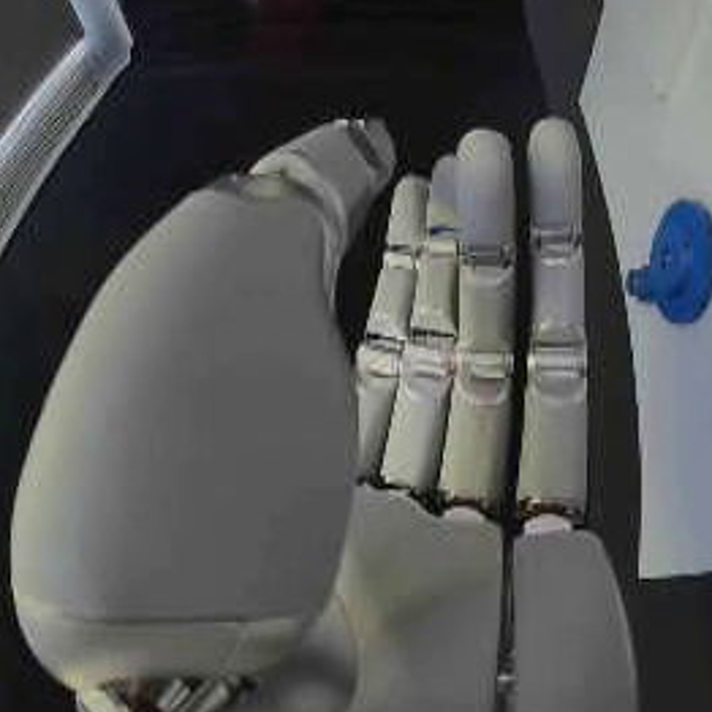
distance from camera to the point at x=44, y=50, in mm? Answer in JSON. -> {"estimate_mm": 955}
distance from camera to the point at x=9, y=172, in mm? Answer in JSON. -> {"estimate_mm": 1004}
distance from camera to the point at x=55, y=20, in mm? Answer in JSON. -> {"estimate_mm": 937}
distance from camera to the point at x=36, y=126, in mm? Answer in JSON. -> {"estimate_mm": 1029}
